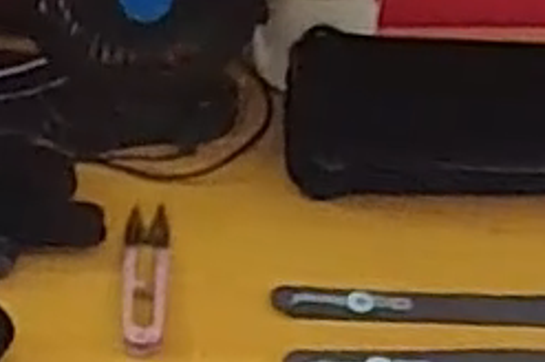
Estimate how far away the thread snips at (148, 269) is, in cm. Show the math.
Edges: (141, 208), (138, 353)
Actual size ≈ 7.2 cm
Size in the image = sqrt((141 - 138)^2 + (353 - 208)^2) = 145 px
Focal length ≈ 1240 px
Depth = focal length * actual size / size in the image = 1240 * 7.2 / 145 = 61.6 cm
